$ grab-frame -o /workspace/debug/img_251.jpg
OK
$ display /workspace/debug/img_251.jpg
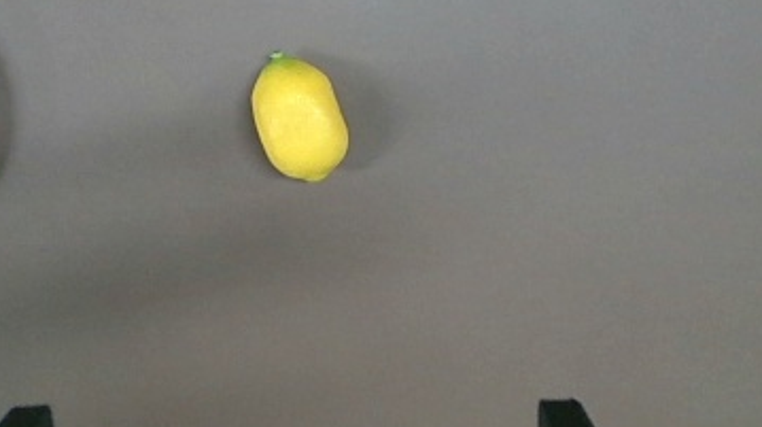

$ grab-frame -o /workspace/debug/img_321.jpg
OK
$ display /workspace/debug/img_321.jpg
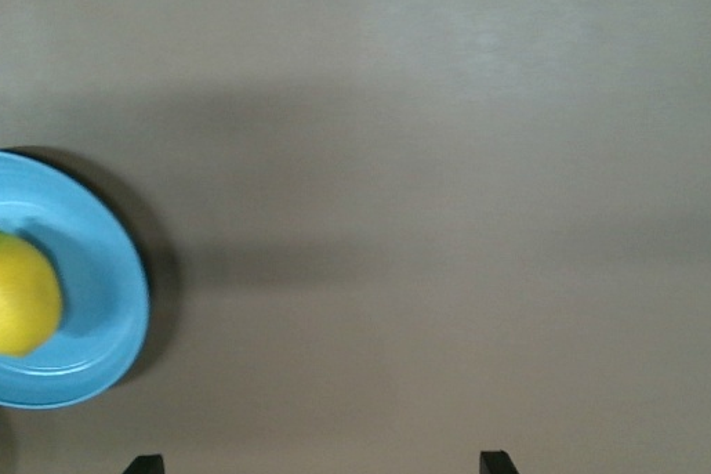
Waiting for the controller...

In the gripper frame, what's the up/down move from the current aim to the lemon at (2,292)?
Up 2.2 cm
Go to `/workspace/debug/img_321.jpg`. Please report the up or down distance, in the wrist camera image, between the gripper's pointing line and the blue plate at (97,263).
Up 3.5 cm
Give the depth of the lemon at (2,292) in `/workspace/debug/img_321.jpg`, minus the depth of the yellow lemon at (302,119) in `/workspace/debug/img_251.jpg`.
-20.3 cm
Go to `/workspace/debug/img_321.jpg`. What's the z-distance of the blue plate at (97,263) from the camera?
38.5 cm
